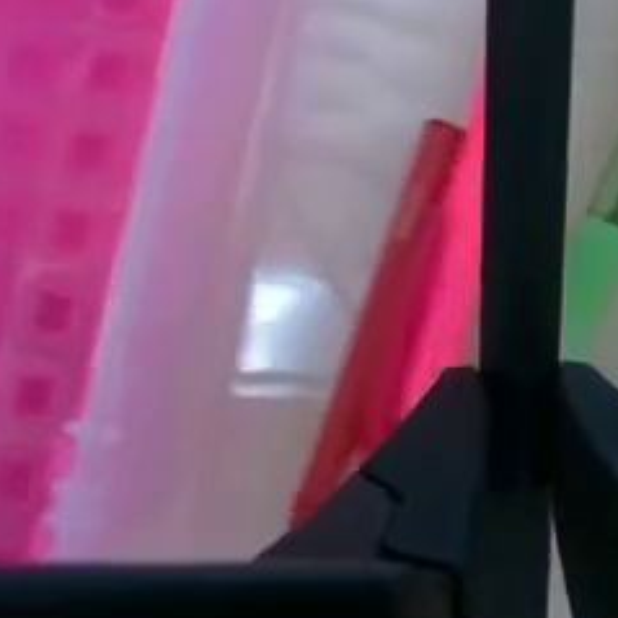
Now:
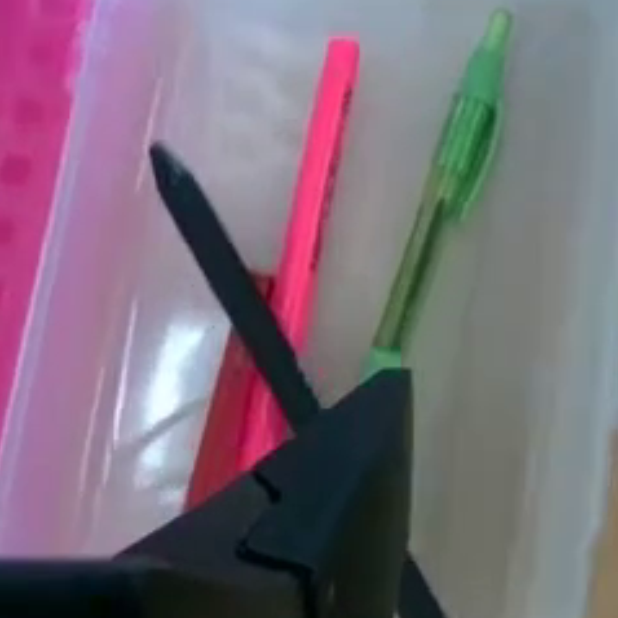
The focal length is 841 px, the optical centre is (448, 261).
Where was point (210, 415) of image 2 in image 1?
[374, 307]
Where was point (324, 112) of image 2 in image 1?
out of view
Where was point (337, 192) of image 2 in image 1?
hidden
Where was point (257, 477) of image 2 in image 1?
on the gripper
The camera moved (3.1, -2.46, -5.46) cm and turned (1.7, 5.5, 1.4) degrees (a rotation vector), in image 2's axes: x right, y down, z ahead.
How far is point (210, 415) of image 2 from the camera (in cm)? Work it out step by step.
Same point in image 1: (374, 307)
Lens distortion: small
Without the rotation = (374, 307) rotated by (-1.7, -5.5, -1.4) degrees = (293, 336)
Parallax in x = 293 − 210 = 83 px
Pixels from centre = 293 − 448 = -155 px
Depth = (focal length × move right − pixels from centre × move ahead) / parallax = (841 × 3.1 − (-155) × (-5.46)) / 83 = (2607.1 − 846.3) / 83 = 1760.8 / 83 = 21.2 cm
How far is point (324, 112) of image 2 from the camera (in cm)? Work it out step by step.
Same point in image 1: out of view, so can't triangulate
Depth ≈ 22.3 cm
